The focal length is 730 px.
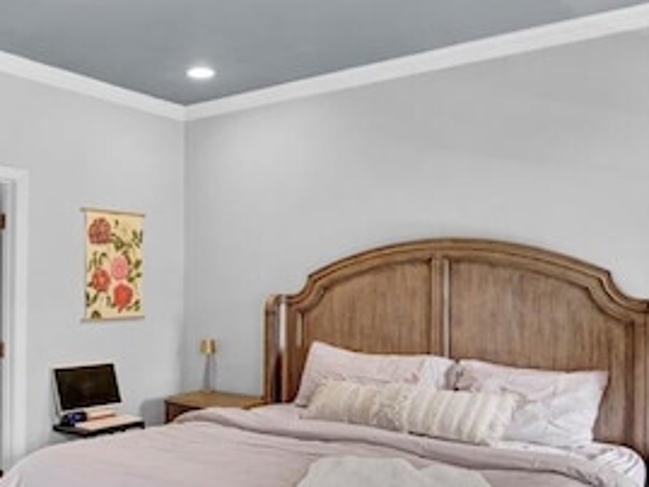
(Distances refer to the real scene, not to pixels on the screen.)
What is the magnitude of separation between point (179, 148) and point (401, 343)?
7.06ft

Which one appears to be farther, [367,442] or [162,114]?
[162,114]

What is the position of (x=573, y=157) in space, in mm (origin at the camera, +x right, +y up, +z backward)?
(1162, 403, -3878)

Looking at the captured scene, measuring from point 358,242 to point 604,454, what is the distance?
1.75m

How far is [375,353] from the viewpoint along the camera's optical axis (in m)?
4.21

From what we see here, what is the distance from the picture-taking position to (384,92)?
4416mm

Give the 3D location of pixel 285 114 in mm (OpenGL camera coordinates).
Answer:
(-272, 819, -4764)

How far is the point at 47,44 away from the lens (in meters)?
3.71

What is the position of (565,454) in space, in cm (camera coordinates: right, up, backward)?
(93, -84, -309)

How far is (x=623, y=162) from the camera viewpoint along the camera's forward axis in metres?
3.76

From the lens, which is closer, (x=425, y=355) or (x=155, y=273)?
(x=425, y=355)

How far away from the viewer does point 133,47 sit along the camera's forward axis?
3.81m

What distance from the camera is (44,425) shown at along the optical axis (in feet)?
13.3

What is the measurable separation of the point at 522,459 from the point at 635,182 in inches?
61.2

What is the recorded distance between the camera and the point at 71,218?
4285mm

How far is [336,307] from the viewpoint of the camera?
4379 millimetres

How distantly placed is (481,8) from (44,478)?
279cm

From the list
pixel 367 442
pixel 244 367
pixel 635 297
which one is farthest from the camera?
pixel 244 367

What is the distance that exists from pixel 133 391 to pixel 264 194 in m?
1.56

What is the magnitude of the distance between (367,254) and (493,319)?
79 cm

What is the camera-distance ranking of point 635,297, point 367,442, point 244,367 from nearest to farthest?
point 367,442, point 635,297, point 244,367

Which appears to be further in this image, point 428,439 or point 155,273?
point 155,273

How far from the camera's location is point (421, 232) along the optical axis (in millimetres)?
4257
